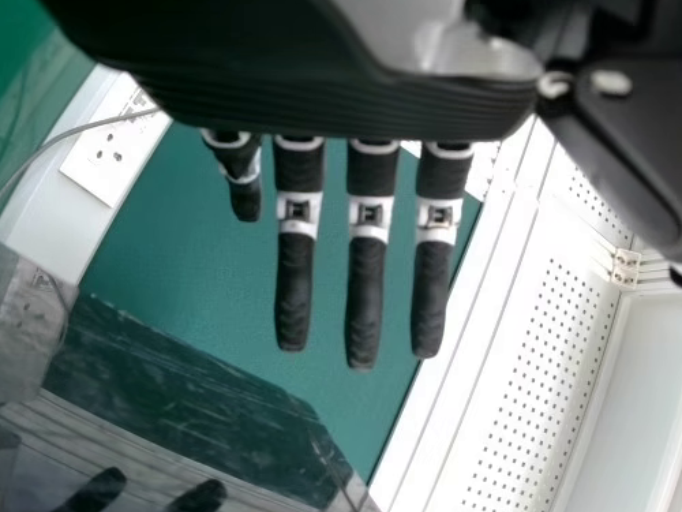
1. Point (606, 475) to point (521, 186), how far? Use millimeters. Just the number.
373
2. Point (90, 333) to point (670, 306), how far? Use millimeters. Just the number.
639
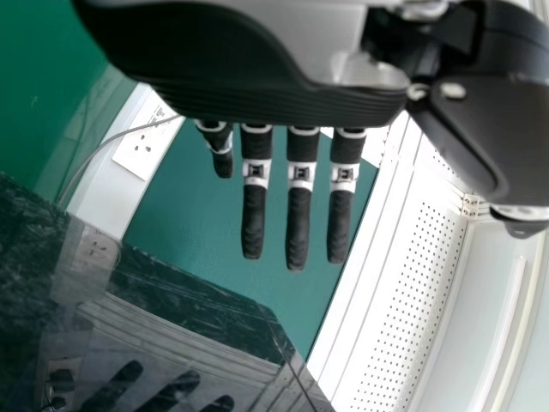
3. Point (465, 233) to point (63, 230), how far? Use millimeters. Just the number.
693
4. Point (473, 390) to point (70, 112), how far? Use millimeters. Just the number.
722
